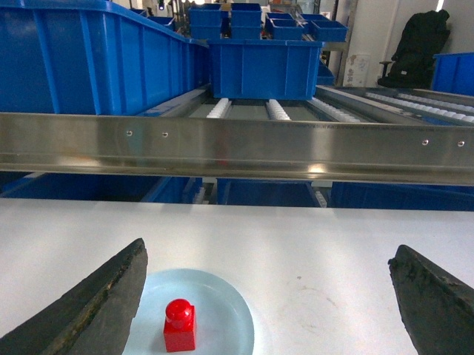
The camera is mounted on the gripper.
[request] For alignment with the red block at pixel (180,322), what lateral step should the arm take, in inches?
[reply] Around 2.9 inches left.
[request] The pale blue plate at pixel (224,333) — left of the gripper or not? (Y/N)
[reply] Y
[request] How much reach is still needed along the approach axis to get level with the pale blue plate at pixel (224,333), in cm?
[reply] It's 13.2 centimeters.
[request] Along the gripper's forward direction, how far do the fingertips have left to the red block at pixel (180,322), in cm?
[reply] 11.1 centimeters from the fingertips.
